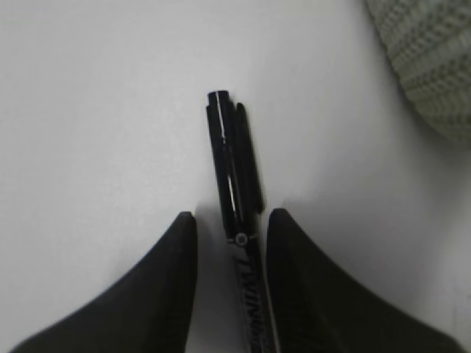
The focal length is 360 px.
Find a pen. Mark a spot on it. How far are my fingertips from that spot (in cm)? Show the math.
Where the fingertips would meet: pixel (233, 238), depth ≈ 12.1 cm
Pen: pixel (241, 198), depth ≈ 11.6 cm
Ahead = object depth − fingertip depth = 11.6 − 12.1 = -0.5 cm
Right of the fingertips ≈ 0.2 cm
Down from the fingertips ≈ -1.4 cm
Distance = √(ahead² + right² + down²) = √((-0.5)² + 0.2² + (-1.4)²) = 1.5 cm
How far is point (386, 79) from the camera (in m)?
0.12
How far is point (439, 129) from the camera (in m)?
0.11
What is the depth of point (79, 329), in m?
0.06
